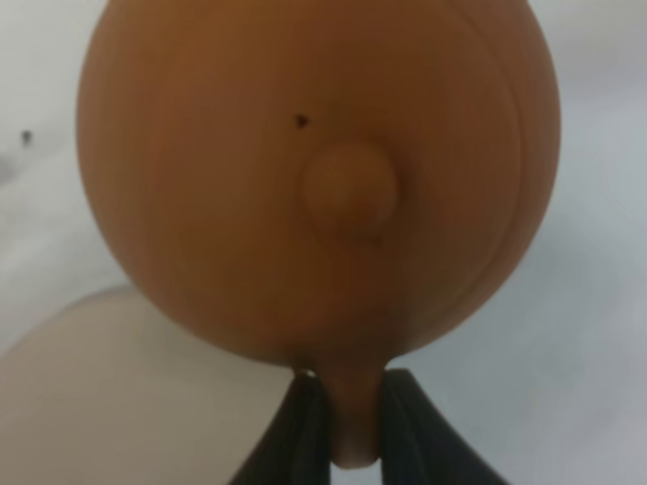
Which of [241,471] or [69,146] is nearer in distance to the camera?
[241,471]

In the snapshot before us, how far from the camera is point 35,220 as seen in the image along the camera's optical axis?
0.211m

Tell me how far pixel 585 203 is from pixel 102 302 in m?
0.191

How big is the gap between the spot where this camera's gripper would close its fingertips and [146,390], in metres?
0.115

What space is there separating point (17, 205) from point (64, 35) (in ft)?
0.193

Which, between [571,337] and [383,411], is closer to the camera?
[383,411]

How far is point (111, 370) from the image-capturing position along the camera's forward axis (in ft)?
0.692

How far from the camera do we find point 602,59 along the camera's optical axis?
0.246 meters

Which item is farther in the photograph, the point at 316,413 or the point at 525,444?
the point at 525,444

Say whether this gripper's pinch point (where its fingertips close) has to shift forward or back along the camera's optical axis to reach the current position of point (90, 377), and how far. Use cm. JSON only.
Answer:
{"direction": "forward", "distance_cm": 9.0}

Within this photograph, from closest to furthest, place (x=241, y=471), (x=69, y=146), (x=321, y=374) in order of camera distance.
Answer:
(x=241, y=471) → (x=321, y=374) → (x=69, y=146)

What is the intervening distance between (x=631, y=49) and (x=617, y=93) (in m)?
0.018

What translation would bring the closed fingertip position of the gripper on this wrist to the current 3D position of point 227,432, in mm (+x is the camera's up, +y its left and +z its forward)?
(-37, 37, 98)

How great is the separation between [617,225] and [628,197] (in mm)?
13

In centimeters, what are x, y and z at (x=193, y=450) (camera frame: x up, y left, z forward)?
(-7.2, 4.6, 21.6)

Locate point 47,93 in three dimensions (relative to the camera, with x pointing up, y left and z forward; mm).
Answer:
(50, 93, 207)

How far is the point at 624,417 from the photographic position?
271mm

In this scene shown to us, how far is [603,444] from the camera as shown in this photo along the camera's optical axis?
269 millimetres

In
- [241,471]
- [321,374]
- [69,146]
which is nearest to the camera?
[241,471]

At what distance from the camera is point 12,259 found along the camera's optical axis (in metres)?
0.210

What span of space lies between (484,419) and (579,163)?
11.1 centimetres

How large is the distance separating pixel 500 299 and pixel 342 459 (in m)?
0.156

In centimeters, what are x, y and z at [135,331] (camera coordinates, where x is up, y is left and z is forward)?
(-3.0, 6.5, 21.2)

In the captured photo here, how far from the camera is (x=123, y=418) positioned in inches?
8.37

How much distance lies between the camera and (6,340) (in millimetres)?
209

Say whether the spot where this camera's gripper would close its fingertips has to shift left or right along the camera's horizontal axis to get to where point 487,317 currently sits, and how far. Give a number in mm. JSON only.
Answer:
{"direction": "right", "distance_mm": 63}

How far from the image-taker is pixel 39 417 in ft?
0.683
